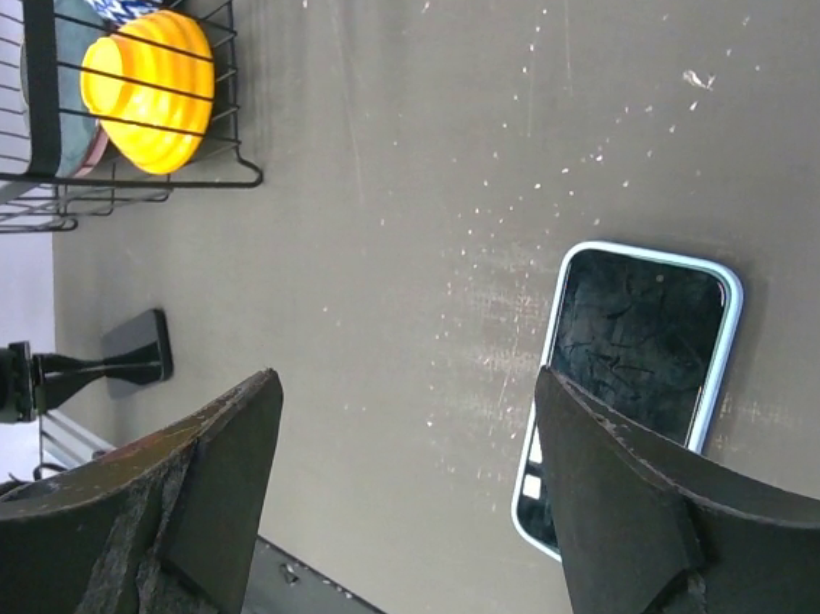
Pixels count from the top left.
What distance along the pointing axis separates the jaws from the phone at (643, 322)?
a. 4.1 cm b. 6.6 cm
b. 6.6 cm
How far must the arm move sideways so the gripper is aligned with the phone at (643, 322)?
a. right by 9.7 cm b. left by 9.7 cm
a. right by 9.7 cm
